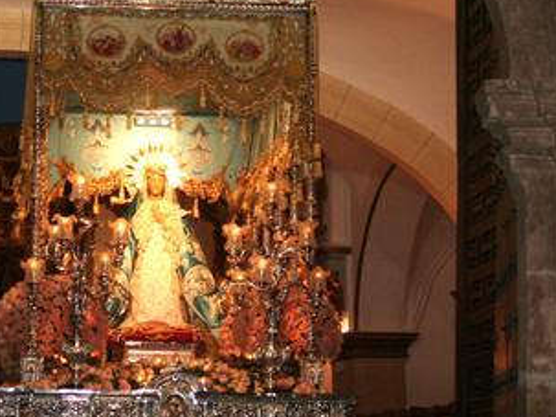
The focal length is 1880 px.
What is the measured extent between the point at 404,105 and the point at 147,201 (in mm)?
5521

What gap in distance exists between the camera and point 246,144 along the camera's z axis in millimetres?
15986

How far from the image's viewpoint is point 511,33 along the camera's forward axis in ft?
29.9

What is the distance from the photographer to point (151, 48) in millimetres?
14544

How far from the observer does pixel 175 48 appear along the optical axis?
47.9 ft

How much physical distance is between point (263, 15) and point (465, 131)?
387 cm

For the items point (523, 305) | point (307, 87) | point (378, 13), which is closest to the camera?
point (523, 305)

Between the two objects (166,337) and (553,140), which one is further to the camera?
(166,337)

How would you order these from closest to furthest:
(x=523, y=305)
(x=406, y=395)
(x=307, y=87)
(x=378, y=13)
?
(x=523, y=305) → (x=307, y=87) → (x=378, y=13) → (x=406, y=395)

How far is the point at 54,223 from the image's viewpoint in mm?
14254

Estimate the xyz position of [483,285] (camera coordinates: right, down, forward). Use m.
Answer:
(1.16, 0.44, 10.76)

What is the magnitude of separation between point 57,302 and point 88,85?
172cm

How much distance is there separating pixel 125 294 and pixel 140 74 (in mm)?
1777

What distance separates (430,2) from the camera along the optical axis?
18655 millimetres

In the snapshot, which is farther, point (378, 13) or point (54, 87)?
point (378, 13)

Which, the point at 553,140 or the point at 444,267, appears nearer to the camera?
the point at 553,140

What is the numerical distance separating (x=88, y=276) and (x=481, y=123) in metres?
5.50

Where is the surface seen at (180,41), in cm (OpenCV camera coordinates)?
(-76, -130, 1459)

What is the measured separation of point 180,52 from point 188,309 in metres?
2.15

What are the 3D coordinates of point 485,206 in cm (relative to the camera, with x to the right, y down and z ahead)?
(116, -1, 1062)

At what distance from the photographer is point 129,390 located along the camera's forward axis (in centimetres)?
1341

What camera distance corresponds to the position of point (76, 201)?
1502 centimetres

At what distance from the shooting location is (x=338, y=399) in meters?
13.4
